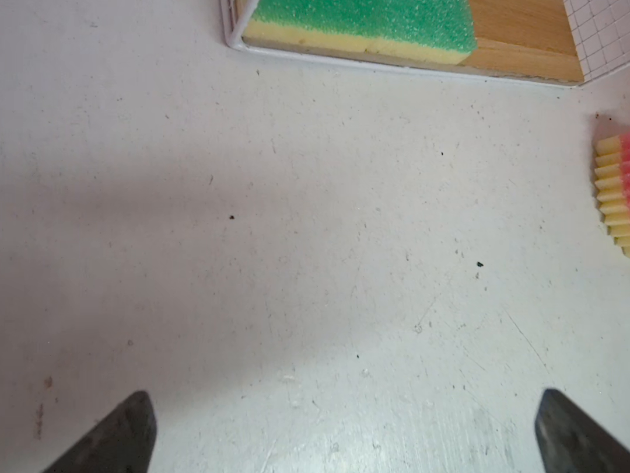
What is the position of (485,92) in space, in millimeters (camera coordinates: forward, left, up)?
(263, -122, 97)

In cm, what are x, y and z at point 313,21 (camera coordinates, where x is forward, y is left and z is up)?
(17.5, 0.0, 9.5)

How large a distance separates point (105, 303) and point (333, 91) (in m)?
0.142

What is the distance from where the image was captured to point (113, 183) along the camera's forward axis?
0.161 metres

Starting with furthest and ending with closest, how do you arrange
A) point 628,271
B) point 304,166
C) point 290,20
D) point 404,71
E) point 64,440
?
point 628,271, point 404,71, point 304,166, point 290,20, point 64,440

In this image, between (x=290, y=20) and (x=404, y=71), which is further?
(x=404, y=71)

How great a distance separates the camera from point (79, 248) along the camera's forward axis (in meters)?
0.154

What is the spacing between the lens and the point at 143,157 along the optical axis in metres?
0.166

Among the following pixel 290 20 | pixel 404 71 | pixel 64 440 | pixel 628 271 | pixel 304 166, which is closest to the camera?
pixel 64 440

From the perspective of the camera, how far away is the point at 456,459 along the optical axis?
0.212m

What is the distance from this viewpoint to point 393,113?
8.89 inches

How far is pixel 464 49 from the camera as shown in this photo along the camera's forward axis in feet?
0.710

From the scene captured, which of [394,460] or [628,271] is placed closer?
[394,460]

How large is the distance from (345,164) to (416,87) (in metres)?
0.077

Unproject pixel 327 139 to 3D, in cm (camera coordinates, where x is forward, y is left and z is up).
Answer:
(20.4, -0.7, 4.9)

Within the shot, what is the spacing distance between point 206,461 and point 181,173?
4.23 inches

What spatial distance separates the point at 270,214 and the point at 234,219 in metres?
0.017

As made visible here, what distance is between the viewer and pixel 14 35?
0.152 m

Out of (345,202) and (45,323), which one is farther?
(345,202)

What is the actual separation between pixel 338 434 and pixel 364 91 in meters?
0.166

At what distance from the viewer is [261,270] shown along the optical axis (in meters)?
0.181

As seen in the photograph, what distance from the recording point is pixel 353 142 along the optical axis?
0.691ft

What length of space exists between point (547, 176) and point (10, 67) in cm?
31.8
